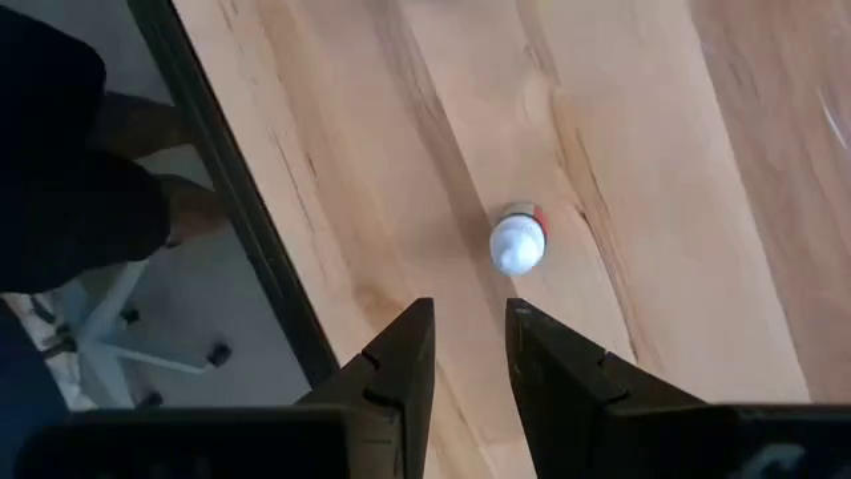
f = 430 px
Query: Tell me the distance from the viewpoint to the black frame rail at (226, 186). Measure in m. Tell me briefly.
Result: 0.200 m from the camera.
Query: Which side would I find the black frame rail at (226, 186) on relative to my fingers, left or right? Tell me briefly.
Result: Left, no doubt.
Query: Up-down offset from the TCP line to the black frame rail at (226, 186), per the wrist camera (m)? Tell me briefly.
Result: 0.009 m up relative to the gripper axis.
